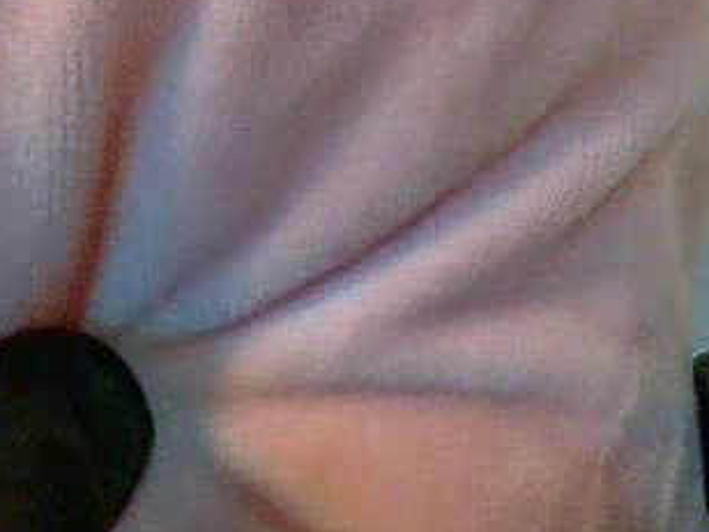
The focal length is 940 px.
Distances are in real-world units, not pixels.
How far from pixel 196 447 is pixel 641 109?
2.07 inches

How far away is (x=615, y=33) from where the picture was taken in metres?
0.081

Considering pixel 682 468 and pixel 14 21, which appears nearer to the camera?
pixel 14 21

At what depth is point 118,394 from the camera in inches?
3.46

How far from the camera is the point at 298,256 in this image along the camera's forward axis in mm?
86

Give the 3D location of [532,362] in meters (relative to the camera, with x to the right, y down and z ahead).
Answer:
(0.016, 0.009, 0.087)

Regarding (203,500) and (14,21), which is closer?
(14,21)

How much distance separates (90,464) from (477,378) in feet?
0.121

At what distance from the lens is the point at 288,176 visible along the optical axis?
81 mm

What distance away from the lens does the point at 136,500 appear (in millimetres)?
91

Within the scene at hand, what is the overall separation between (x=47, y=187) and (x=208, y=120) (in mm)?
15

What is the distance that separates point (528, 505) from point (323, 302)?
27mm

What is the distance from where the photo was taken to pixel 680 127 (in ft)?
0.287

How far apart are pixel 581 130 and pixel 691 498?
39mm

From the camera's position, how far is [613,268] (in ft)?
0.288

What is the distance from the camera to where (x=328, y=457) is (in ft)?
0.290

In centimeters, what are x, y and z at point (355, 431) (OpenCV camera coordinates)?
(0.0, 1.6, 8.8)

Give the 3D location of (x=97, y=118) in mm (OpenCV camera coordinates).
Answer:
(-21, -12, 76)

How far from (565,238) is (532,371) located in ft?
0.041

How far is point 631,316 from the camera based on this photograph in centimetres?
8.9
